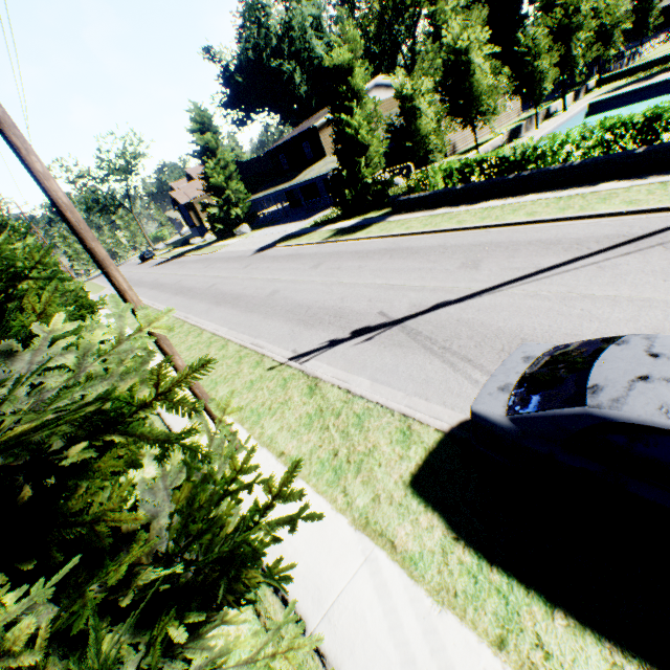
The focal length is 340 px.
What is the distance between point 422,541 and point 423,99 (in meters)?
18.9

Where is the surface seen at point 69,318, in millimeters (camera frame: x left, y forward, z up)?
(2097, 2646, 128)

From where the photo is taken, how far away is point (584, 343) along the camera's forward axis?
13.0ft

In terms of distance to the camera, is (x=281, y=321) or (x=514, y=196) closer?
(x=281, y=321)

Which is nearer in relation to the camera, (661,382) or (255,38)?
(661,382)

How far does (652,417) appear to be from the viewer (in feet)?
8.89

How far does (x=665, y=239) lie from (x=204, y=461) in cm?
1043

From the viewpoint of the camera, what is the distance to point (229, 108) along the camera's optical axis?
2361 inches

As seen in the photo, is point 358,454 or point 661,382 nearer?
point 661,382

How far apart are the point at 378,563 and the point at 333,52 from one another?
82.4 ft

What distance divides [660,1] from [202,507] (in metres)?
102

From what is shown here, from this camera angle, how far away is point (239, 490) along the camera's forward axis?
9.18 feet

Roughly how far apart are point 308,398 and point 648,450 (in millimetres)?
5542

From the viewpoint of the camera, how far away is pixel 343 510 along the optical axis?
4734 millimetres

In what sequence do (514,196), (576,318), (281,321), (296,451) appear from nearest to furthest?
1. (296,451)
2. (576,318)
3. (281,321)
4. (514,196)

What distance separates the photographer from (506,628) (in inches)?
123

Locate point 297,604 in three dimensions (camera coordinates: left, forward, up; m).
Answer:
(0.44, 3.94, -3.17)

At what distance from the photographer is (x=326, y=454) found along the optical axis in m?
5.73

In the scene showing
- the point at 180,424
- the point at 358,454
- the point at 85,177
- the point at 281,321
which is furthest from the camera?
the point at 85,177

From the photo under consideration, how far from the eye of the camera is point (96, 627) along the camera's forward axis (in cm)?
99

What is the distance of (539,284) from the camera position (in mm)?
7918

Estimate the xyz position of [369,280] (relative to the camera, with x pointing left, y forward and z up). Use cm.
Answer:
(-124, 1218, 200)

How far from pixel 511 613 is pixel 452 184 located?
17.4 meters
